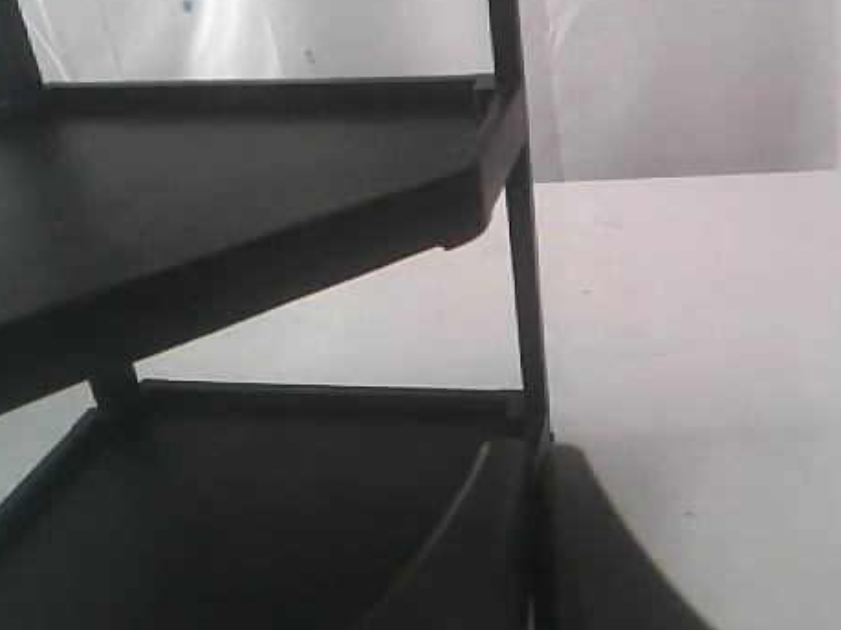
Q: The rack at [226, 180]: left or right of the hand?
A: left
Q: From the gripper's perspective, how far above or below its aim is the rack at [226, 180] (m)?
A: up: 0.003
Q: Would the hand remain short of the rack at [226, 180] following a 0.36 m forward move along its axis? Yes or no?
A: No.
